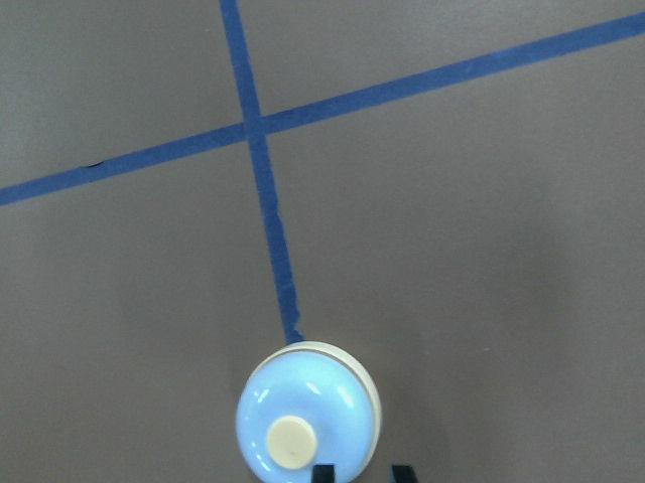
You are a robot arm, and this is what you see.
(1) I'm checking: the point at (279, 368) further than 9.1 centimeters from the camera? True or false?
Solution: True
(2) The point at (527, 320) — depth?
Solution: 20.7 centimeters
(3) Where along the depth axis is the point at (65, 352), counting from the camera?
Solution: 24.8 centimeters
(4) Tell me if the point at (514, 238) is farther away than the point at (62, 446). True or false?
Solution: False
(5) What depth would a depth sensor at the camera report for the point at (477, 19)?
Solution: 21.7 centimeters
